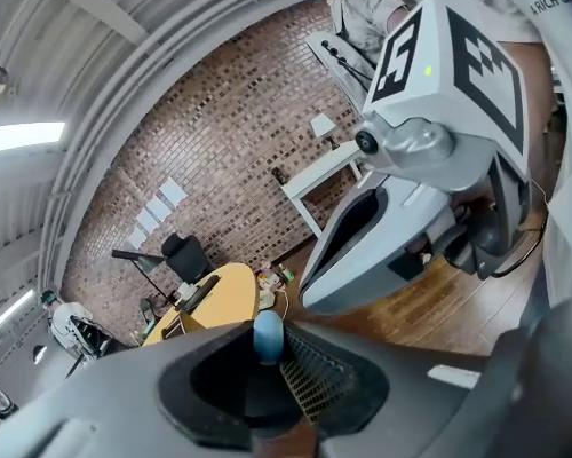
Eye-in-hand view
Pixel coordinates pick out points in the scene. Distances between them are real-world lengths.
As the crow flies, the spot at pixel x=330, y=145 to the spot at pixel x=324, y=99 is 0.51 m.
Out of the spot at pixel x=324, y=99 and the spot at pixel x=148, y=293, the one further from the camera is the spot at pixel x=148, y=293.
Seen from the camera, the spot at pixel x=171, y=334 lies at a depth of 0.42 m.
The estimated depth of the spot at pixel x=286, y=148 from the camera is 1.73 m.
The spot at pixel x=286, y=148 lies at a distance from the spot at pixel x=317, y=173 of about 0.59 m.
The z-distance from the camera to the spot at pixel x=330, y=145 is 1.77 m.
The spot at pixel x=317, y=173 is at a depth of 1.37 m.
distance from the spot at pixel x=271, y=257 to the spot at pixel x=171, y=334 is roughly 1.73 m
